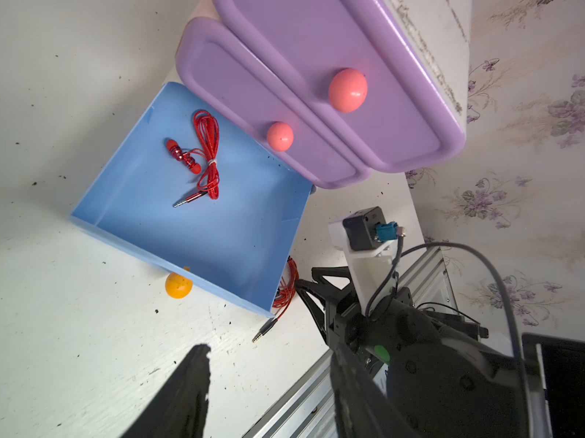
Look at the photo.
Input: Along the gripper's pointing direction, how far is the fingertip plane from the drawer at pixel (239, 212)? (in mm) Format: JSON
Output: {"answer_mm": 225}
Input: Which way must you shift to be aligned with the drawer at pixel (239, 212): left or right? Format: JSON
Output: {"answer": "left"}
